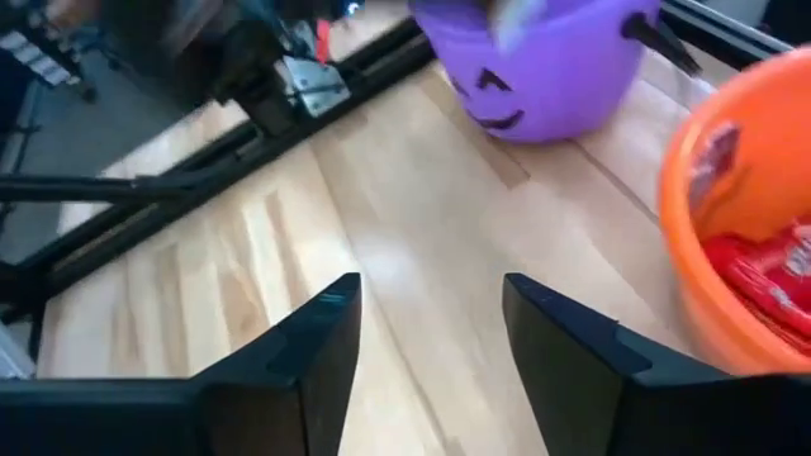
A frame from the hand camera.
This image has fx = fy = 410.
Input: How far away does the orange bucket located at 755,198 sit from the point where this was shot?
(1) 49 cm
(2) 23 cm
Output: 2
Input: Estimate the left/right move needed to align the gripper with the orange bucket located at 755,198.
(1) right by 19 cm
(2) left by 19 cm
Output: 1
